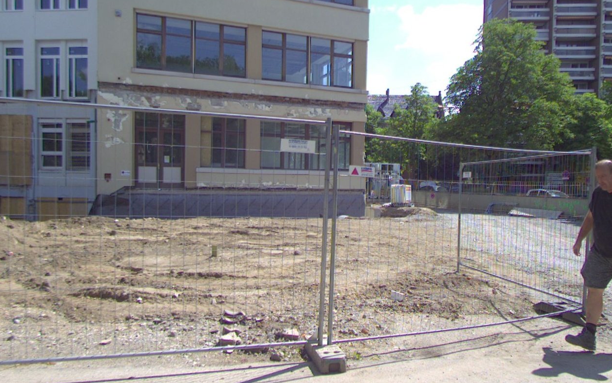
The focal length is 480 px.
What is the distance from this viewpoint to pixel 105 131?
21.3m

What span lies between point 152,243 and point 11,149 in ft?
70.4

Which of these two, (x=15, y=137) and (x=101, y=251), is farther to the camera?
(x=15, y=137)

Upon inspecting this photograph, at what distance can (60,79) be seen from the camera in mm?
27107

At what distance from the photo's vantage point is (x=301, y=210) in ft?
80.8

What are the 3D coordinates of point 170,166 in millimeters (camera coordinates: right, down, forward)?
(-6291, -1135, 22603)

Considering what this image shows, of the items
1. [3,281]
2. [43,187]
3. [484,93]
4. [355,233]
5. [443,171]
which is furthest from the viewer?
[443,171]

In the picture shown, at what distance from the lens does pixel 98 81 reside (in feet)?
69.9

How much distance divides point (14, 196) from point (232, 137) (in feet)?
41.9

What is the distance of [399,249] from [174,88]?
15.0m

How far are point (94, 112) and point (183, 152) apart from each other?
13.3 feet

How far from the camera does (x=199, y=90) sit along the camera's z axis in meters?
22.8

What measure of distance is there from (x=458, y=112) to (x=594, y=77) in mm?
38845

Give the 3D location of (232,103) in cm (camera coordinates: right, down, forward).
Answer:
(-348, -406, 2325)

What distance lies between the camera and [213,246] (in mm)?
10810

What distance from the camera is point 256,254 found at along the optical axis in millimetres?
9656

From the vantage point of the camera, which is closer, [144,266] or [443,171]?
[144,266]

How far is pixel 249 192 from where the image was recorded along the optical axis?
23.7 m

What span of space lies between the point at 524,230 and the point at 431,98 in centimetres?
2961

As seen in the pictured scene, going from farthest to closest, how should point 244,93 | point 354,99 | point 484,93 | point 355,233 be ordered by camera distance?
point 484,93, point 354,99, point 244,93, point 355,233

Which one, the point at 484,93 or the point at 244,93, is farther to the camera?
the point at 484,93

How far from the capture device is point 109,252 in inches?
392

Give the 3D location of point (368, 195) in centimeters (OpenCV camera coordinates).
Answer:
(379, 23, 2906)
